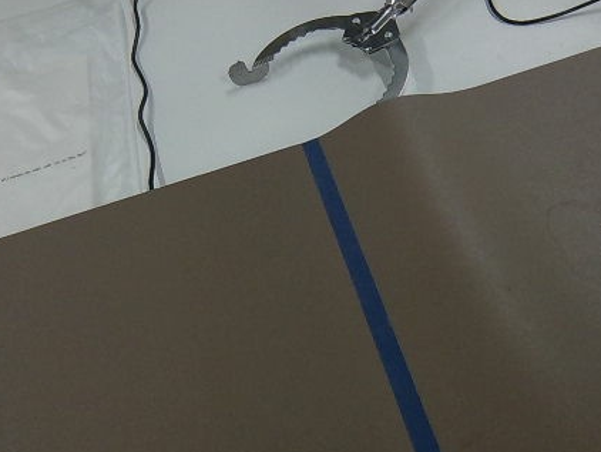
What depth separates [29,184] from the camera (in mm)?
564

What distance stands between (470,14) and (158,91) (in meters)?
0.285

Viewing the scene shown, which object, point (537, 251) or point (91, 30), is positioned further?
point (91, 30)

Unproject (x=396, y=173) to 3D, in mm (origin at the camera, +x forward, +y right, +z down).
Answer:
(359, 52, -29)

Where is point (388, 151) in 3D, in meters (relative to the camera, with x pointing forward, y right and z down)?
(0.369, 0.049, -0.041)

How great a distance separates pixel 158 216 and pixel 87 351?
8.4 centimetres

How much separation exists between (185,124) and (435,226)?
0.989 feet

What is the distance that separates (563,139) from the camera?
35.2 centimetres

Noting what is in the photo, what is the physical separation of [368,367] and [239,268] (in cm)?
8.7

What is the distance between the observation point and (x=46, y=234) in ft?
1.249

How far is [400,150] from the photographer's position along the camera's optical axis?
14.48 inches

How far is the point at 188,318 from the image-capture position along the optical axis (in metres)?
0.331

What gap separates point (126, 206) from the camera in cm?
38.3

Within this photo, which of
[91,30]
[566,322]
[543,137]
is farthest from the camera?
[91,30]

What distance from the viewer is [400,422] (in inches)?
10.95

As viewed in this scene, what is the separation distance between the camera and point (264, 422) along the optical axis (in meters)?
0.291

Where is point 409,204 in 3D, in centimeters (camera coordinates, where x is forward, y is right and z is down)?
(34.6, 5.7, -1.1)

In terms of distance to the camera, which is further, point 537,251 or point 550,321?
point 537,251

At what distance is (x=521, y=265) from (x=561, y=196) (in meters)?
0.048

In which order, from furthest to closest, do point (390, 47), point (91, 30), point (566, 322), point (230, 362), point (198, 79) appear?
point (91, 30)
point (198, 79)
point (390, 47)
point (230, 362)
point (566, 322)

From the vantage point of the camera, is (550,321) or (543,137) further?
(543,137)

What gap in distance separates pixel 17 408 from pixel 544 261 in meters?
0.260

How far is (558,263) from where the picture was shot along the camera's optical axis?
1.012ft
